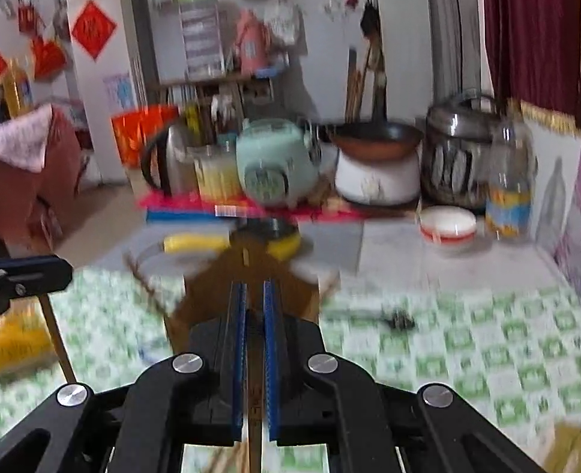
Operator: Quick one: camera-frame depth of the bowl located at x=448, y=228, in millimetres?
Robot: approx. 691 millimeters
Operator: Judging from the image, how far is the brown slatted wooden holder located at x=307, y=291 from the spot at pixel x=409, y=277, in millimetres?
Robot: approx. 344 millimeters
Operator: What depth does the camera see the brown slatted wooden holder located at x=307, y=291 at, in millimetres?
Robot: approx. 366 millimeters
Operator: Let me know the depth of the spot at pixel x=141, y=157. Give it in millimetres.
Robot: approx. 1051 millimeters
